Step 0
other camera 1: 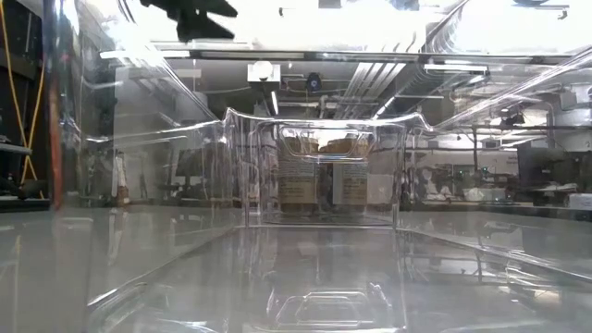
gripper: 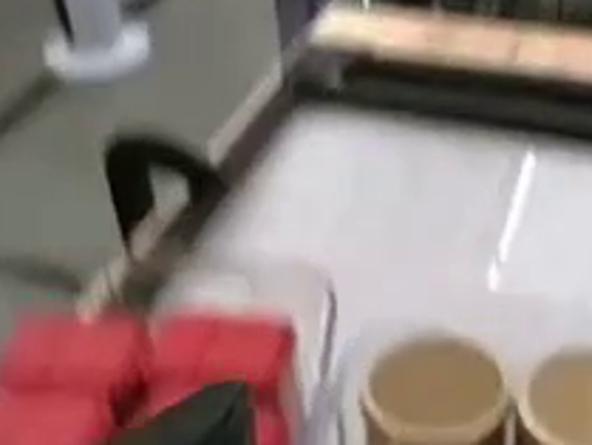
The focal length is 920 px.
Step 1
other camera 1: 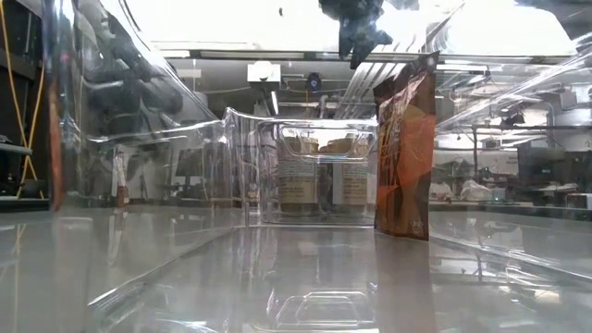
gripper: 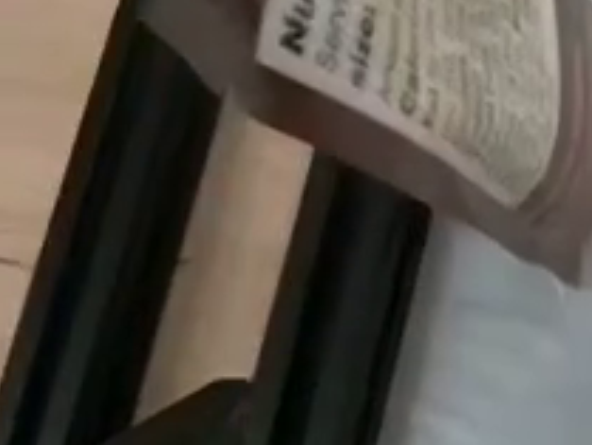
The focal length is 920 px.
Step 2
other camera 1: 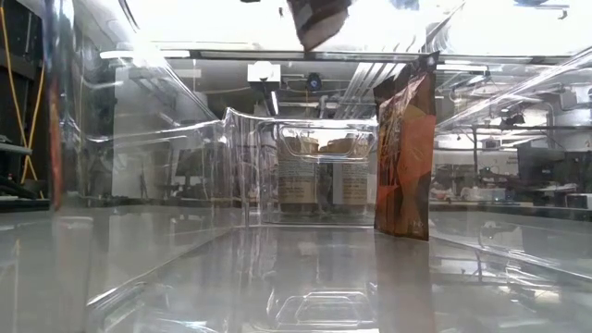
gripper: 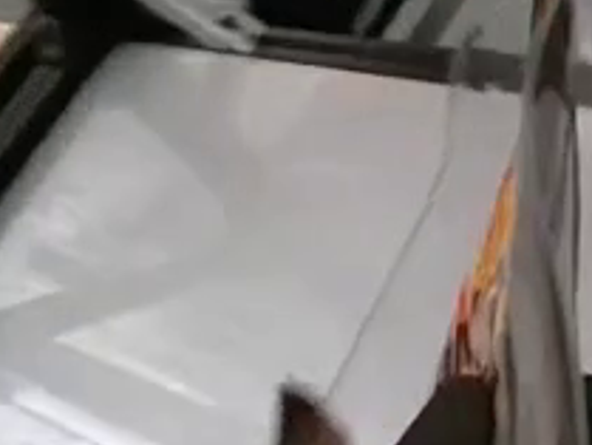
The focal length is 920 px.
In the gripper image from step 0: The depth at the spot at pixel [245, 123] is seventy-two centimetres.
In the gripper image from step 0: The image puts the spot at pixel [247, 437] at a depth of ten centimetres.
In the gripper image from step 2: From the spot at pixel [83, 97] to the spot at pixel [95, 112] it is two centimetres.
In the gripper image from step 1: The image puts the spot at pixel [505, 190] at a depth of twelve centimetres.
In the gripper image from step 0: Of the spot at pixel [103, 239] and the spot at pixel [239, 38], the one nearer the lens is the spot at pixel [103, 239].
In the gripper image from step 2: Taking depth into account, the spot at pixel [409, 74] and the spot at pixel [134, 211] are sixteen centimetres apart.
